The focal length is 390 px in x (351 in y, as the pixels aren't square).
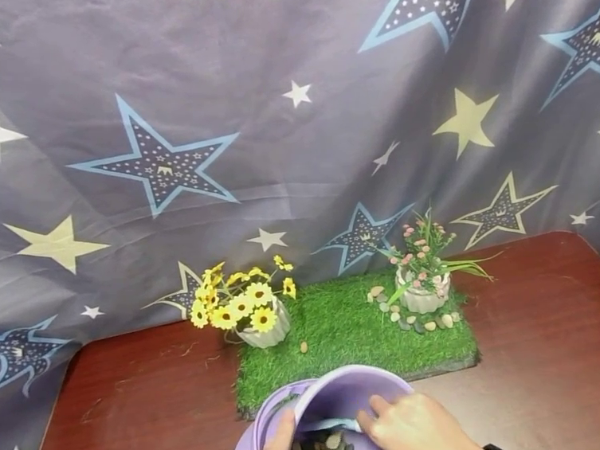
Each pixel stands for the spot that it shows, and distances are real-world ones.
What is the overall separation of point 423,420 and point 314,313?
0.343m

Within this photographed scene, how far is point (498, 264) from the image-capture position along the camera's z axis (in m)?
0.687

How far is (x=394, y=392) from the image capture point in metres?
0.428

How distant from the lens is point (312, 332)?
26.30 inches

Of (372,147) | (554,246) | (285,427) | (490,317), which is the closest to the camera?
(285,427)

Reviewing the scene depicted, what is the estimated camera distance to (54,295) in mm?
639

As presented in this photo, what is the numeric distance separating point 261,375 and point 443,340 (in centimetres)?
30.3

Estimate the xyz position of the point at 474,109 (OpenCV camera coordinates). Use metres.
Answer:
(0.233, -0.173, 0.501)

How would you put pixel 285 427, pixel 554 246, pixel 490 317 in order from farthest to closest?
pixel 554 246
pixel 490 317
pixel 285 427

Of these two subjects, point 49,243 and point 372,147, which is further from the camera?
point 49,243

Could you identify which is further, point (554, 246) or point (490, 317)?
point (554, 246)

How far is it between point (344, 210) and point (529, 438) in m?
0.431

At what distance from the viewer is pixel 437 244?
0.598m

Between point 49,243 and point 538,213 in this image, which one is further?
point 538,213

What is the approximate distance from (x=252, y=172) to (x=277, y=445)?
353mm

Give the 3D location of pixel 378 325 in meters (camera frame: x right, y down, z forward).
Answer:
(0.132, 0.190, 0.646)

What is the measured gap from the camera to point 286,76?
0.432m

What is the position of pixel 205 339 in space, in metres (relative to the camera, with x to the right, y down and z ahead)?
(-0.170, 0.233, 0.735)

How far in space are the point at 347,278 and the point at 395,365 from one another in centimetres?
19.8

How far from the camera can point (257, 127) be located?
47.9 cm

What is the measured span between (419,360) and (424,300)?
0.347 ft

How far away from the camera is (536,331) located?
1.910 feet

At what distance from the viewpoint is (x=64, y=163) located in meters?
0.492
